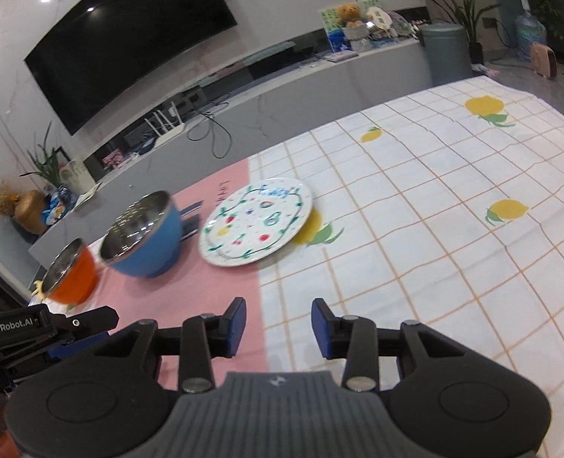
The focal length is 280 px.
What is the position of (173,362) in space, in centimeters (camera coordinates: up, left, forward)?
(-13.4, 10.9, 24.2)

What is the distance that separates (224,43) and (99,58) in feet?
2.292

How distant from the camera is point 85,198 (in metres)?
1.407

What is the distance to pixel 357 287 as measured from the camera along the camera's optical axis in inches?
9.64

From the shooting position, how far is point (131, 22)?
3.106ft

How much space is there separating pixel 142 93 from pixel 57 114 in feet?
1.889

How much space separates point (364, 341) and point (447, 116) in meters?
0.444

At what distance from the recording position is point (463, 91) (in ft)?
1.346

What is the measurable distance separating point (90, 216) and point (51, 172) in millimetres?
455

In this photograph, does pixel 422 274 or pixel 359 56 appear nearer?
pixel 422 274

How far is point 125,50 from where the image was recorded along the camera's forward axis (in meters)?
1.046

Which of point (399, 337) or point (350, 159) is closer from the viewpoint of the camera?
point (399, 337)

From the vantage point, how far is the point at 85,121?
1.233 meters

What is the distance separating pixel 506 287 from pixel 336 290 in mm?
162

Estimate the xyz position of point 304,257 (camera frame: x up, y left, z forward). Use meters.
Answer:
(-0.030, -0.024, 0.295)

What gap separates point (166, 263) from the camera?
14.31 inches

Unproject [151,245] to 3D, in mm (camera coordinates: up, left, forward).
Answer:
(-20, 166, 325)

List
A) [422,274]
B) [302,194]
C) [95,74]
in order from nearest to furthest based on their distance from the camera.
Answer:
[422,274]
[302,194]
[95,74]

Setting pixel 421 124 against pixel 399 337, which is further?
pixel 421 124

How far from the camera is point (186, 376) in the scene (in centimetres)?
5.8

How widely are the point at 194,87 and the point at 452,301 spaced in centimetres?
158.2

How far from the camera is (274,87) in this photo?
1232mm

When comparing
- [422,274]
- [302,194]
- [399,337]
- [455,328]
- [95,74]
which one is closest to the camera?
[399,337]
